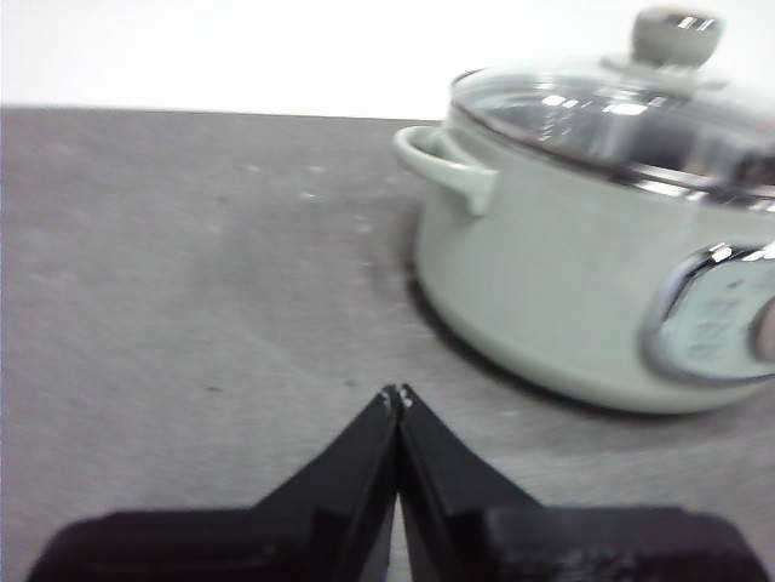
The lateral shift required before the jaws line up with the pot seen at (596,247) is 92 mm right.
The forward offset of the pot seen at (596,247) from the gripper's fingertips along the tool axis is 130 mm.
